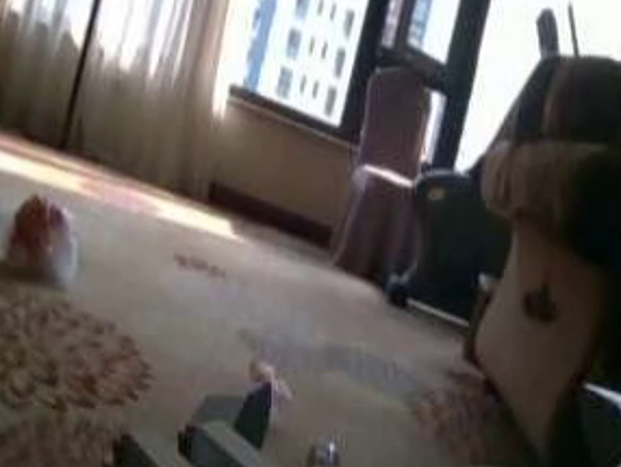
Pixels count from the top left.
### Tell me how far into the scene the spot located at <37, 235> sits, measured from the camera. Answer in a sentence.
The distance between the camera and the spot located at <37, 235> comes out to 1.86 m.

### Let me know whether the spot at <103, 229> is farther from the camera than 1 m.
Yes

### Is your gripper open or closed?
My gripper looks open.

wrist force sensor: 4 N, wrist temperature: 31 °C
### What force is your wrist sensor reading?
The wrist force sensor reads 4 N.

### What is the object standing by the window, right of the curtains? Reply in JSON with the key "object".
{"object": "covered chair"}

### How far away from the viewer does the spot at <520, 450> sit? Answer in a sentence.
In this image, the depth of the spot at <520, 450> is roughly 1.94 m.

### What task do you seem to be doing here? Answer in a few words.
Picking up items from the floor

